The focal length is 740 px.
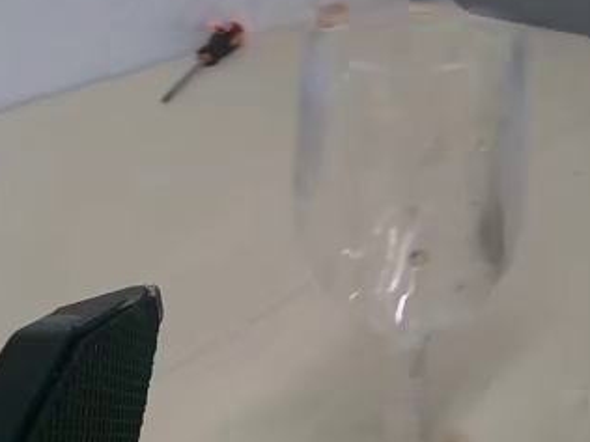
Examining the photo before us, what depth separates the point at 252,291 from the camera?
38.6 centimetres

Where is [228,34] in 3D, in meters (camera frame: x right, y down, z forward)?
(-0.066, -0.189, 0.760)

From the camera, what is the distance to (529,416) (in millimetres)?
297

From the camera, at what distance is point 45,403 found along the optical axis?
68mm

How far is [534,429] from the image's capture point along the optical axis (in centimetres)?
29.1

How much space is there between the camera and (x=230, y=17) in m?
0.784

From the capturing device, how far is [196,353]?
34.7 cm

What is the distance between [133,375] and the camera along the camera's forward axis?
0.092 metres

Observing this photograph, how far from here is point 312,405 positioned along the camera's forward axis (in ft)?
1.037

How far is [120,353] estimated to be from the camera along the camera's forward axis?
3.42 inches

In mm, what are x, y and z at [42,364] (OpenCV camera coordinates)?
(-24, 14, 72)

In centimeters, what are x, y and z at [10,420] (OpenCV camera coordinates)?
(-2.5, 1.8, 6.6)
